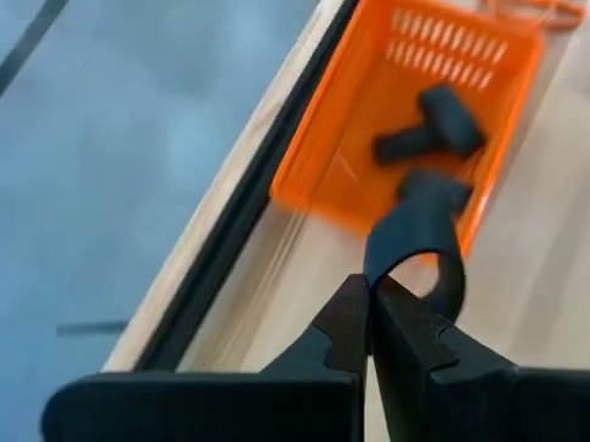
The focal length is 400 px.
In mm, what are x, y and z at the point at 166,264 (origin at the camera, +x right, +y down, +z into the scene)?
(-86, 30, 279)

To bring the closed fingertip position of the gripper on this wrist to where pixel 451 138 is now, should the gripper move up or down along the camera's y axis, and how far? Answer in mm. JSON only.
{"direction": "up", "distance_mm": 70}

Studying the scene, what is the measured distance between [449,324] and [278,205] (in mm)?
213

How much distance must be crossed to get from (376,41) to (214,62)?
896mm

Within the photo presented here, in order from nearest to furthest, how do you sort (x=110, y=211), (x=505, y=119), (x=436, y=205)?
(x=436, y=205) < (x=505, y=119) < (x=110, y=211)

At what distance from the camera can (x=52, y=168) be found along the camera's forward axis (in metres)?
1.106

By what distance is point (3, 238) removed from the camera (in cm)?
108.0

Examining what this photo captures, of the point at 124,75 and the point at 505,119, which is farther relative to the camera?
the point at 124,75

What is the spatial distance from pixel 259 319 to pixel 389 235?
18.6 centimetres

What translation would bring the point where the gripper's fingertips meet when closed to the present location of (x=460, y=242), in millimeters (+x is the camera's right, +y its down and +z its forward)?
(66, -9, 95)

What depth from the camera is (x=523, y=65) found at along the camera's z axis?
0.748 feet

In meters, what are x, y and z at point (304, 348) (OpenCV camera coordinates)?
(0.002, 0.021, 0.066)

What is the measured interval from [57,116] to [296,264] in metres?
1.136

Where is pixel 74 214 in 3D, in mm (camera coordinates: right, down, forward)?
(-551, -17, 1054)

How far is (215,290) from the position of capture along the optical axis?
0.881 feet

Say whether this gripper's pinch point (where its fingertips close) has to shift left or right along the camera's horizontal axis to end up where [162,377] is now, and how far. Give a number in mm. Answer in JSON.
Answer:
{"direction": "left", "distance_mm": 33}

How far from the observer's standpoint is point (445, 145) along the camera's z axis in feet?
0.790

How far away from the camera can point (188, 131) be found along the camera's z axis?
3.402 feet

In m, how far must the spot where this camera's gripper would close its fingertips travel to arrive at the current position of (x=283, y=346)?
0.167

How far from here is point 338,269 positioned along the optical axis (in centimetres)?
26.3

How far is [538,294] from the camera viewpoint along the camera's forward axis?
0.237m

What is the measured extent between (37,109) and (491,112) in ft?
4.147

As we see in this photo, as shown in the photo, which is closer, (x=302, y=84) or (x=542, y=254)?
(x=542, y=254)

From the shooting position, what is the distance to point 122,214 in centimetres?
102.3

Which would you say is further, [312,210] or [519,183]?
[519,183]

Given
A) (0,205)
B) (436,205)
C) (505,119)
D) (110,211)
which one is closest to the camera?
(436,205)

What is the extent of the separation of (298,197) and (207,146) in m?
0.842
